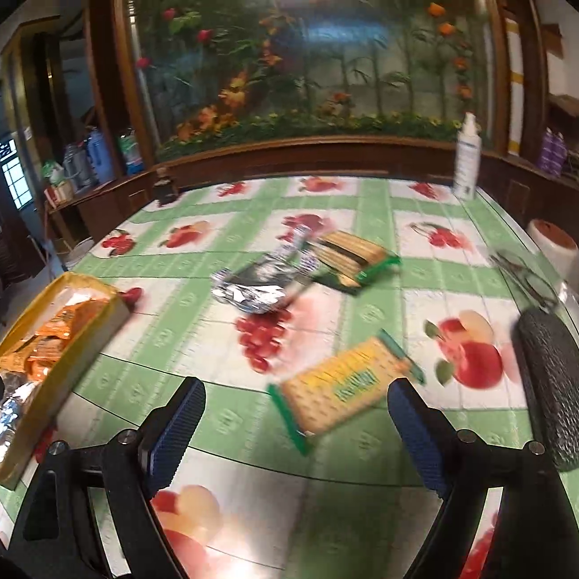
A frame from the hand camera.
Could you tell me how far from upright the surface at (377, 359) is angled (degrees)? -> 89°
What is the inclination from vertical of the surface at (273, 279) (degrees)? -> 83°
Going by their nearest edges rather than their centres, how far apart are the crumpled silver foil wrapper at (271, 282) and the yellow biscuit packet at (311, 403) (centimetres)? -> 7 cm
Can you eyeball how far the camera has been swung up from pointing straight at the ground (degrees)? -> 50°
